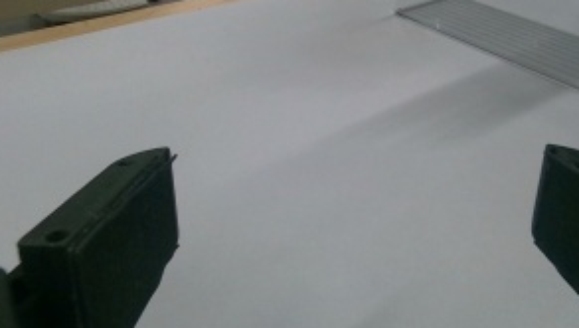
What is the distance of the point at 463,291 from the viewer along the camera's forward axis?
16.8 cm

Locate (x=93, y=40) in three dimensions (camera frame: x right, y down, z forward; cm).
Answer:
(-16.5, -10.5, 36.6)

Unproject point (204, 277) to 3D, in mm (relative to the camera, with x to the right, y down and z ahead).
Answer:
(-34, 46, 178)

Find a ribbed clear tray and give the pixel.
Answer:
(574, 54)

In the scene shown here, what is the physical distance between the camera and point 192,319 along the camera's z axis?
164 mm

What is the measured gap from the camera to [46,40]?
0.419 m

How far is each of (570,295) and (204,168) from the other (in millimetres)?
176

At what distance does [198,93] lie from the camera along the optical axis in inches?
11.55

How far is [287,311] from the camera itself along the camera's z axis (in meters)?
0.164

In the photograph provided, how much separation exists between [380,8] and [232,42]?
162 mm

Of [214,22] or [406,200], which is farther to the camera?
[214,22]

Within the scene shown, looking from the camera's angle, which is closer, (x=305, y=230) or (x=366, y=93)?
(x=305, y=230)

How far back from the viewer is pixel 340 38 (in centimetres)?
36.3

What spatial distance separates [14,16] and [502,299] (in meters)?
1.455

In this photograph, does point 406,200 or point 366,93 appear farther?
point 366,93

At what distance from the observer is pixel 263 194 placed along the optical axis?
21.5 centimetres

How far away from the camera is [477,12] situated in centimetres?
39.4
